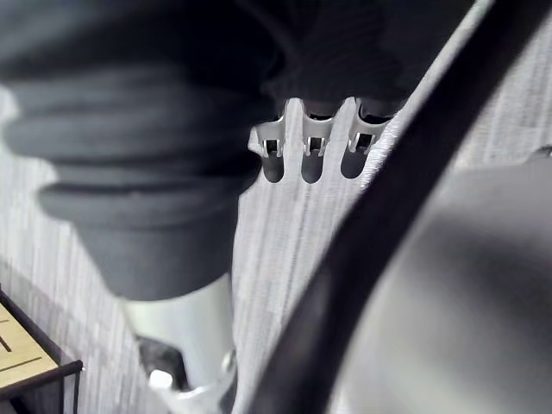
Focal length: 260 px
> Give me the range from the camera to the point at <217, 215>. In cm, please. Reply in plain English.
The distance from the camera to the point at <217, 215> is 8.0 cm.
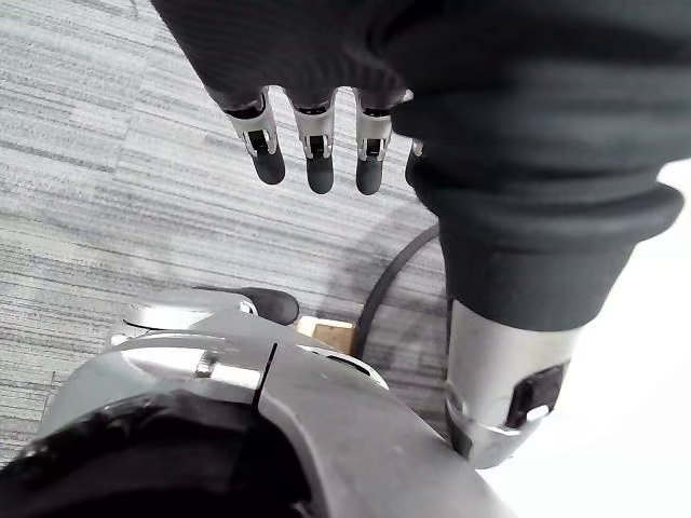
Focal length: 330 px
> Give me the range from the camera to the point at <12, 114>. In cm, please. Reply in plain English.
The distance from the camera to the point at <12, 114> is 54.1 cm.
